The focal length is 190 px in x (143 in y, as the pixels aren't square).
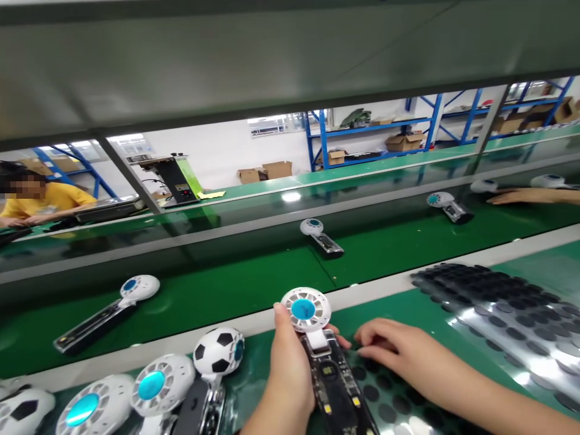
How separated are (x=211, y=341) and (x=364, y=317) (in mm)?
229

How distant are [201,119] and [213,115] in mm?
72

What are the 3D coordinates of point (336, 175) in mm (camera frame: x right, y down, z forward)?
(684, -831, 2840)

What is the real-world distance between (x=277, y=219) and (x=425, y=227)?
0.439m

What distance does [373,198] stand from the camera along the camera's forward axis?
0.731m

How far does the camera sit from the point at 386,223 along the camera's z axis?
58.2 cm

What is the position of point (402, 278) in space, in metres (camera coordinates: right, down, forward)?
(0.211, 0.153, 0.364)

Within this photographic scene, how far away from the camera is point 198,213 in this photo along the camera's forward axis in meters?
1.094

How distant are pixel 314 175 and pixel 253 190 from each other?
6.663 ft

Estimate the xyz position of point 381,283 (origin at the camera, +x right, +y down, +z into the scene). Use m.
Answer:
(0.172, 0.164, 0.361)

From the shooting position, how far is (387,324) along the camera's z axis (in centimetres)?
23.2

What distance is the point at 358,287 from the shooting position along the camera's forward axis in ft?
1.193

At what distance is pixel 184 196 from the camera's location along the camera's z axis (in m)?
1.024

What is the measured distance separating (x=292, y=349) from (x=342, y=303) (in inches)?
6.46

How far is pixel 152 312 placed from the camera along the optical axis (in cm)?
37.2

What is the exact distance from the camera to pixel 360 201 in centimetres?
72.7

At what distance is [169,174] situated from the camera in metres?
0.962
